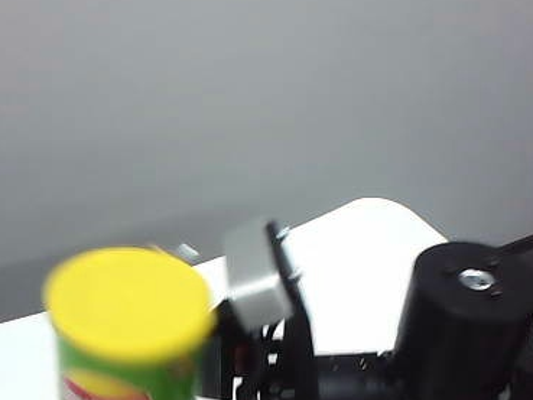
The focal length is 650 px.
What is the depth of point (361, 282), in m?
0.648
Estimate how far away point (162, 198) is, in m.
0.995
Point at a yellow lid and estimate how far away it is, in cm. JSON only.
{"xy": [124, 303], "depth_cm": 28.7}
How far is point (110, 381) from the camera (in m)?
0.275
